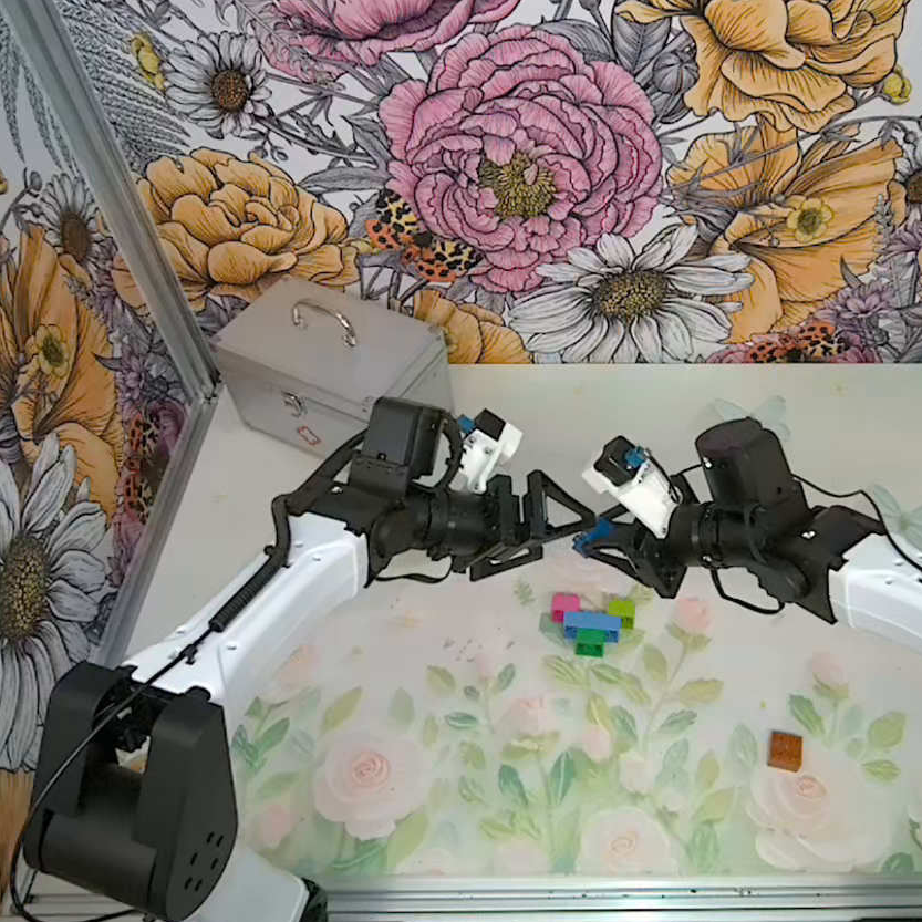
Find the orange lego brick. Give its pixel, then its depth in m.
(784, 749), 0.869 m
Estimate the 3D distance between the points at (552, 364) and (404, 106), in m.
0.45
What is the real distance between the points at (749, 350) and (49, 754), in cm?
102.3
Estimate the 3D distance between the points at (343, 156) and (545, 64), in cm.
26.7
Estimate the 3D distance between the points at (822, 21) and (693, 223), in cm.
27.4
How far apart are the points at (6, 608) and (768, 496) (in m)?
0.75
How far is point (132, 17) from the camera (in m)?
0.89
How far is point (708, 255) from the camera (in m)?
1.12
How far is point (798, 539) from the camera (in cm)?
63.7
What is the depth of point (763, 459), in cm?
66.2
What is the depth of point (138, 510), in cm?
111.0
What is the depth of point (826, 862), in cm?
81.7
